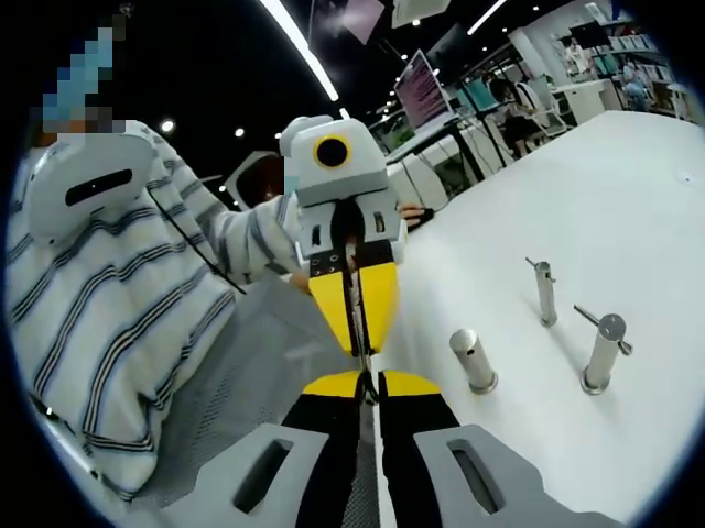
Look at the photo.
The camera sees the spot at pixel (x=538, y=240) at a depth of 0.24 m.
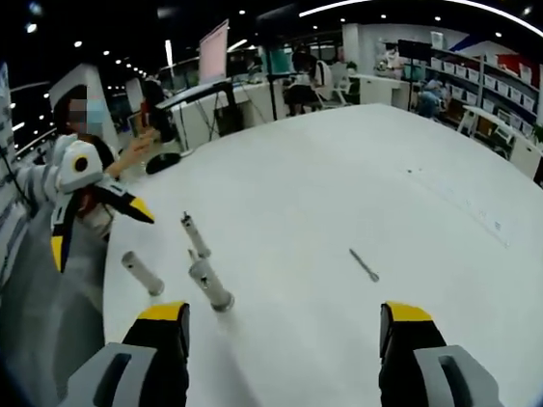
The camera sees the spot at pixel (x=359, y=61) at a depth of 4.22 m.
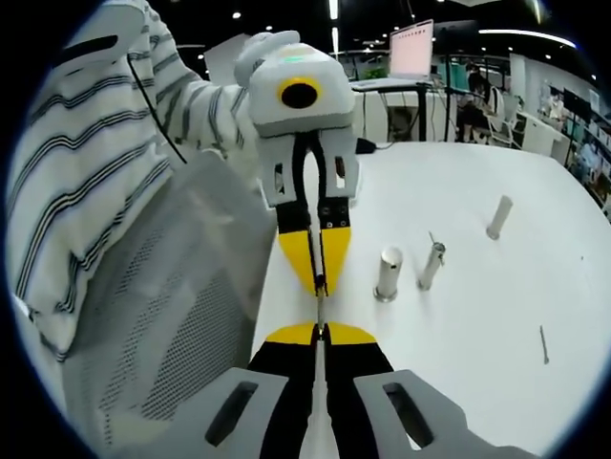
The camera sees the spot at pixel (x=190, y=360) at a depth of 0.15 m.
